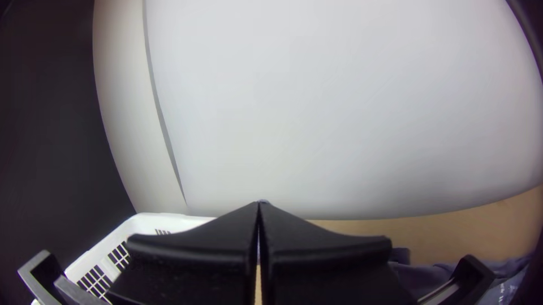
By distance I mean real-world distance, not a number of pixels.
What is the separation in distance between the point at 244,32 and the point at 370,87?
30.9 centimetres

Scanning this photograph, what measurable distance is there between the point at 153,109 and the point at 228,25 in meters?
0.398

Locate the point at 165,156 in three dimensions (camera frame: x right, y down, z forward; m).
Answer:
(-0.339, 0.000, 0.661)

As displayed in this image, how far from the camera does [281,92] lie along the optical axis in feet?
1.365

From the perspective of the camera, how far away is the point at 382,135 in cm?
35.5

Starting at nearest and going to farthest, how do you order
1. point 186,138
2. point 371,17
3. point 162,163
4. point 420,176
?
point 371,17, point 420,176, point 186,138, point 162,163

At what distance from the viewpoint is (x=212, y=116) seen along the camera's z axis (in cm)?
51.4

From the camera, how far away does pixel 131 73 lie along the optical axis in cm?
60.0

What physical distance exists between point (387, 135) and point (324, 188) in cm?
19.6

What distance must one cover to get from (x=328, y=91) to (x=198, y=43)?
0.363 metres

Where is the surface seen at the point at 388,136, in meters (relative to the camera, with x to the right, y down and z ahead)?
(0.282, -0.041, 0.350)

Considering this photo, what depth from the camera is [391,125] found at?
1.115 feet

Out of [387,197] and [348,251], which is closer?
[348,251]

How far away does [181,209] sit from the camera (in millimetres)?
737

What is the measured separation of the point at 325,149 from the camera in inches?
16.56

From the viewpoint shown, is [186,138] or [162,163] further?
[162,163]

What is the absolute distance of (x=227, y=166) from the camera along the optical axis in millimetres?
553

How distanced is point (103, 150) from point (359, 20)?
1229mm

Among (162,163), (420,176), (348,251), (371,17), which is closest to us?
(348,251)

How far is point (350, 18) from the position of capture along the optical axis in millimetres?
295

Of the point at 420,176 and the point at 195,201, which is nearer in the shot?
the point at 420,176

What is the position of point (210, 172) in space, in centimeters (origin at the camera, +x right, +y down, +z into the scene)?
(-14.5, 5.0, 58.9)

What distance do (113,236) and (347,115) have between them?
2.290ft
